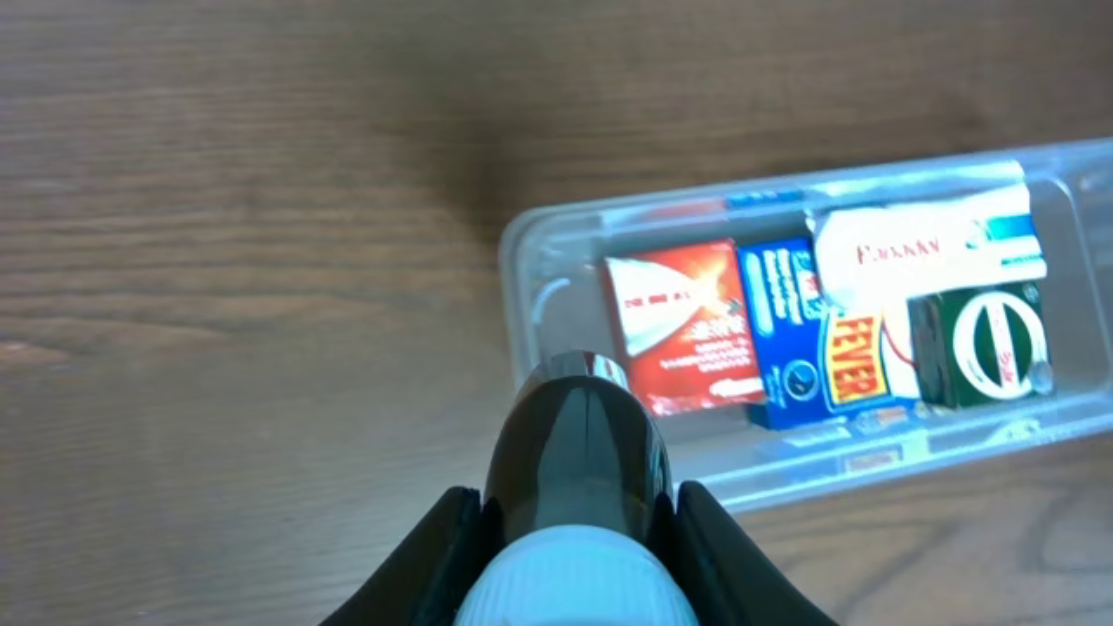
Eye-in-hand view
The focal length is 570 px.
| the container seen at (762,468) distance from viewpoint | 32.7 centimeters. |
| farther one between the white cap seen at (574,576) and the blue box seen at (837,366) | The blue box. |
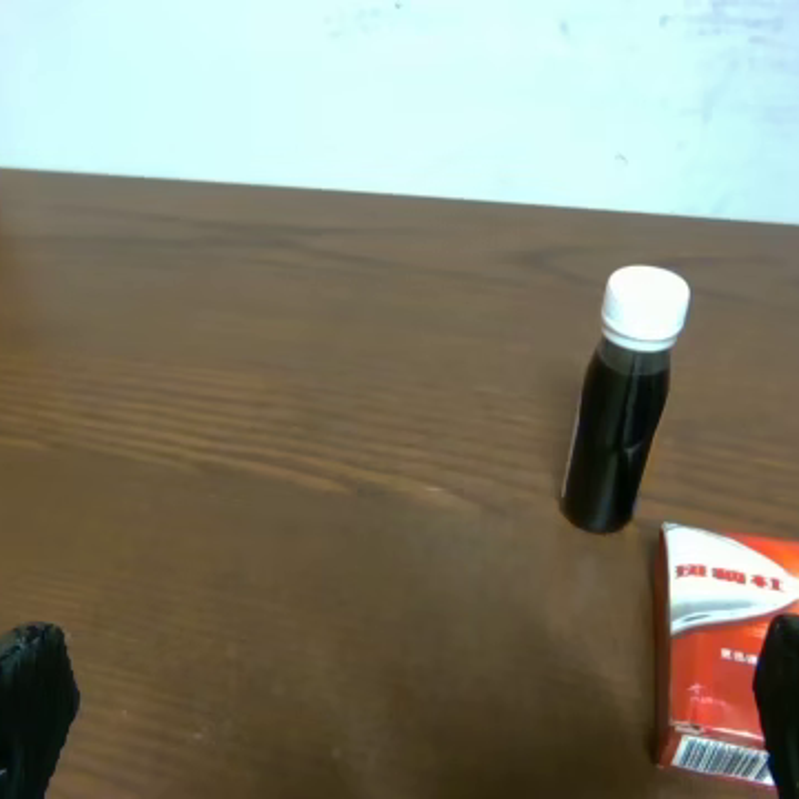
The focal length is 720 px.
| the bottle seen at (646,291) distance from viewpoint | 25.3 centimeters. |
